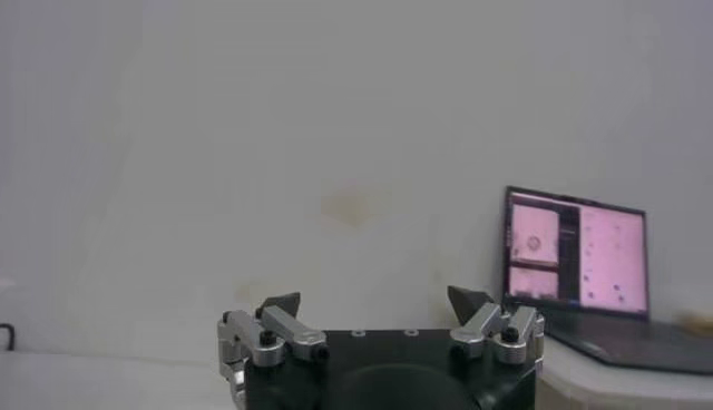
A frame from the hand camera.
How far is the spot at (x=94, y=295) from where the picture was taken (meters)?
0.625 m

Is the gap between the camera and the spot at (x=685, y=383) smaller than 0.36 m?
no

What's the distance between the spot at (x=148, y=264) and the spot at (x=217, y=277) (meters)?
0.120 m

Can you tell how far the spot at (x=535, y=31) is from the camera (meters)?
0.821 m

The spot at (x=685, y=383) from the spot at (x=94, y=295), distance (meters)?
0.894 m

